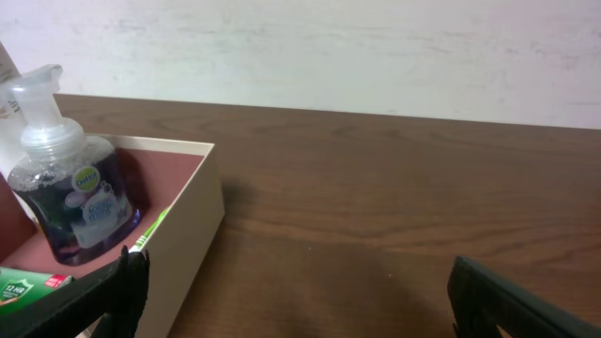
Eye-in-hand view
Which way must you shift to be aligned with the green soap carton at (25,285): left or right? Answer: left
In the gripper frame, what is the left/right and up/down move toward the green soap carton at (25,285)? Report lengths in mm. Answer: left: 209, down: 108
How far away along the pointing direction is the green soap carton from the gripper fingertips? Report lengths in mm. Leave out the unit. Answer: 100
